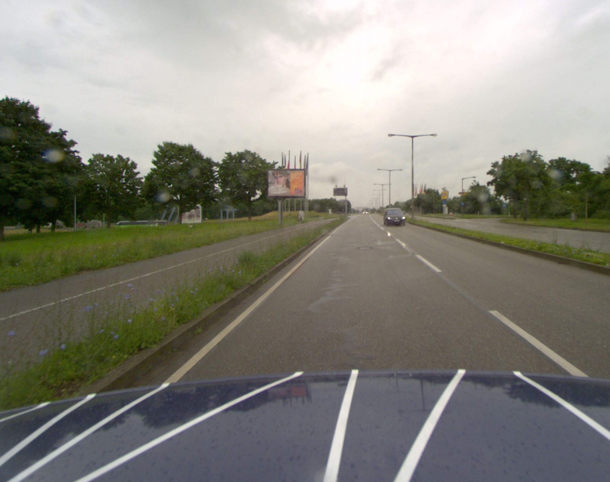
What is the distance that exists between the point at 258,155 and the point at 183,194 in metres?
14.4

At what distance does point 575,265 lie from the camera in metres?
7.05

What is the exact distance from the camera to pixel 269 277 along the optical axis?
26.7 ft

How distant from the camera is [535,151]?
3311cm

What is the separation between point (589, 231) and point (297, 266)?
79.6 ft

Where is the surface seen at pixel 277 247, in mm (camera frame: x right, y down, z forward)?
(-764, 190, 10447)

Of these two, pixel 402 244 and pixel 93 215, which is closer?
pixel 402 244

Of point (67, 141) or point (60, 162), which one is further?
point (67, 141)

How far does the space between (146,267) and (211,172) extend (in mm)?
48541

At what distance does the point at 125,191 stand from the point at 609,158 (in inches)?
2395

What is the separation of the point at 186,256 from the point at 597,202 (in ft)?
139

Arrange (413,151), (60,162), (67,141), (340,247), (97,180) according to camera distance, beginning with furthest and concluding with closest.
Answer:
(97,180), (67,141), (60,162), (413,151), (340,247)

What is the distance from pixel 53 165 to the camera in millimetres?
37999

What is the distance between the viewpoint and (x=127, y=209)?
60.7m

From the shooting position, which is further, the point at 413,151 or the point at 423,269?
the point at 413,151

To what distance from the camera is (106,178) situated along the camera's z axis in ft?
167

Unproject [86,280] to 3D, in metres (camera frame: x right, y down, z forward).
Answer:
(-4.92, 0.85, 8.36)

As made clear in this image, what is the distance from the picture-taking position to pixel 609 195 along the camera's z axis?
30.2 metres

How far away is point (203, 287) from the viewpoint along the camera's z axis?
220 inches

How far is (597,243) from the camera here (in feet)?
41.1

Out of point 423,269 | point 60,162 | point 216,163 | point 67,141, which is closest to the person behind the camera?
point 423,269

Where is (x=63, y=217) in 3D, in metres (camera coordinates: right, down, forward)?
(-45.41, -4.93, 69.30)

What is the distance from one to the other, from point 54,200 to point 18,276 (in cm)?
3615
